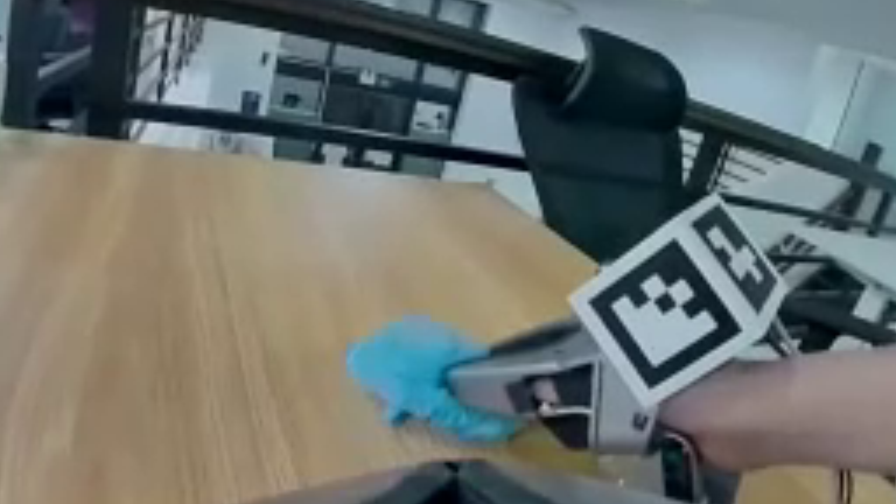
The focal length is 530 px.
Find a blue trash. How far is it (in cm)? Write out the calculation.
Location: (411, 369)
Edge pixels: (399, 324), (455, 437)
Size in pixels = √((455 − 399)² + (437 − 324)²) = 126 px
Actual size ≈ 8.6 cm
Distance = focal length × actual size ÷ size in pixels = 530 × 8.6 ÷ 126 = 36.2 cm
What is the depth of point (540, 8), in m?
6.83
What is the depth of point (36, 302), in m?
0.34
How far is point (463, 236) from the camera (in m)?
0.71
